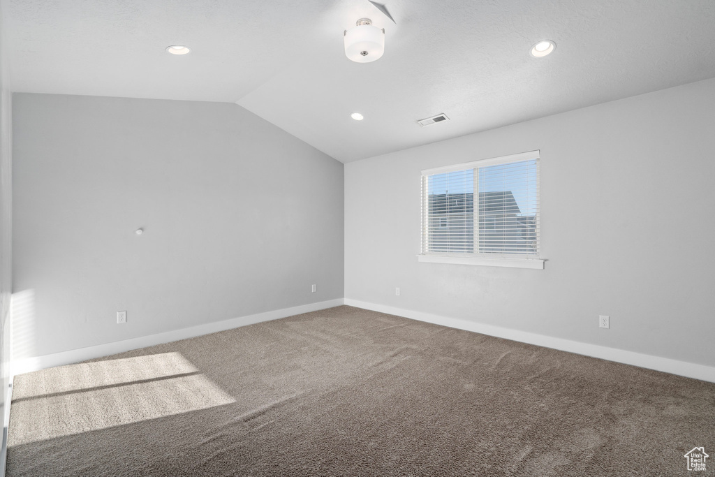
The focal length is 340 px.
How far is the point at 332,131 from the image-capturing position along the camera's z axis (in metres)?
4.82

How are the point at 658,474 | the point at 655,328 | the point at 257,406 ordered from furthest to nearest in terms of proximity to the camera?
the point at 655,328, the point at 257,406, the point at 658,474

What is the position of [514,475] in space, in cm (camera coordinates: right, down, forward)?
(79, 118, 171)

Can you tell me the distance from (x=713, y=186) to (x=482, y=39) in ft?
7.36

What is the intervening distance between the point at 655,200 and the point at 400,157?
3.02 meters

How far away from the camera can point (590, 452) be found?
6.23 ft

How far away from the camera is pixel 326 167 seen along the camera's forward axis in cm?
566

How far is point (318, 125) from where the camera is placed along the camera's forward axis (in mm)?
4703

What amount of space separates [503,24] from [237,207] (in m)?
3.53

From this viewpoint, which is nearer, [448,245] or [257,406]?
[257,406]

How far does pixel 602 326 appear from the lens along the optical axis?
3.35 metres

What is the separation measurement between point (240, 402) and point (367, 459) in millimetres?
1120

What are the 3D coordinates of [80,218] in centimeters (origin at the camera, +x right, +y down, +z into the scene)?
(-270, -19, 335)

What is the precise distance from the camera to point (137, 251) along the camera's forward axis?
3703 millimetres

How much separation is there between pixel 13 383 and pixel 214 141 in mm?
3021

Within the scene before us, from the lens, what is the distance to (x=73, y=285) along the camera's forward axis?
330 cm

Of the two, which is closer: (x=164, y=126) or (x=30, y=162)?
(x=30, y=162)

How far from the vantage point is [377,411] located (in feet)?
7.75

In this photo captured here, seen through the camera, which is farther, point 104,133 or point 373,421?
point 104,133

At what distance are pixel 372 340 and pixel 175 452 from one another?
2359 mm

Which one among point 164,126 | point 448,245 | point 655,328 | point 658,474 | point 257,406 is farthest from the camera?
point 448,245

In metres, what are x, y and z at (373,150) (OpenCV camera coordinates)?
(0.25, -1.34, 5.22)

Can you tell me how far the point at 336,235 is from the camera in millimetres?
5816
